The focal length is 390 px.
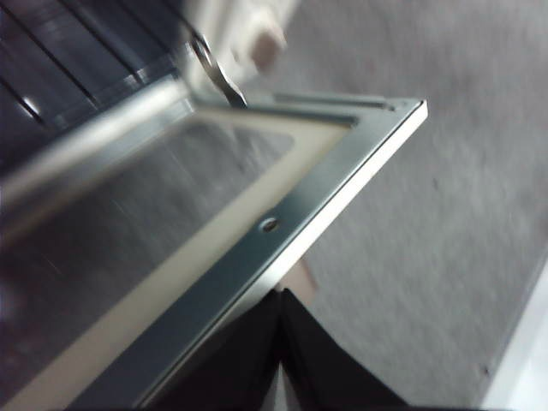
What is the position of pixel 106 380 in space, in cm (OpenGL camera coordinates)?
(-4.3, -4.3, -9.7)

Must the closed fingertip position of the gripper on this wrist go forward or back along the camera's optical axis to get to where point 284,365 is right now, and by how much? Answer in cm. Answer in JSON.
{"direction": "back", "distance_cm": 2.0}

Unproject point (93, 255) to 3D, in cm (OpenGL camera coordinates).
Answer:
(-11.8, -3.1, -24.7)

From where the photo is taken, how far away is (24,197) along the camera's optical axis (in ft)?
0.805

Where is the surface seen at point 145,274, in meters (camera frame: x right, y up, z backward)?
(-0.087, -0.044, -0.252)

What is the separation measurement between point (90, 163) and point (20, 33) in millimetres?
99

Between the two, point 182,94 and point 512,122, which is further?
point 512,122

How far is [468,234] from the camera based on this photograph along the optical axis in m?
0.356

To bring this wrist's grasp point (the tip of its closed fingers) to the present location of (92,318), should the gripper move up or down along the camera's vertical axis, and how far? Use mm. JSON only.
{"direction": "down", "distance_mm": 38}

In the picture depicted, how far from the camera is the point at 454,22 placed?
45.9cm

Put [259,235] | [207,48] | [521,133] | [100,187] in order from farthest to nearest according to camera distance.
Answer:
[521,133] → [100,187] → [207,48] → [259,235]

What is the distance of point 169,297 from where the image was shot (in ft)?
0.410

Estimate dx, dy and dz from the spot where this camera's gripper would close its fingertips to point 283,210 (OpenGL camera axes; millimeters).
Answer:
(0, 28, -3)

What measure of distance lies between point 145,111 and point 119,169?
5.0 centimetres

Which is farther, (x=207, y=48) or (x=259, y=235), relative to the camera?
(x=207, y=48)

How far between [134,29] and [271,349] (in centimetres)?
26.9

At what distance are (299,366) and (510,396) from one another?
0.319 meters

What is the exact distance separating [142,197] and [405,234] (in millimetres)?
214

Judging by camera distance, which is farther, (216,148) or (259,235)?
(216,148)

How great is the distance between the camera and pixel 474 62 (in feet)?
1.457

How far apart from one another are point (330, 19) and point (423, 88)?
0.388ft

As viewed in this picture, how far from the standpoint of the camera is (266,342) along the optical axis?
9.2cm

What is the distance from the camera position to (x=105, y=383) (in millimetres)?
96

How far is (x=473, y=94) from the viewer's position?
42.5 cm

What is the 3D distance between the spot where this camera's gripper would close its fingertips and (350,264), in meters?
0.192

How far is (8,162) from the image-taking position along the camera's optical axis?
24.4cm

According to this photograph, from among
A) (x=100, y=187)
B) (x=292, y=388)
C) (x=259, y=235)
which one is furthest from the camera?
(x=100, y=187)
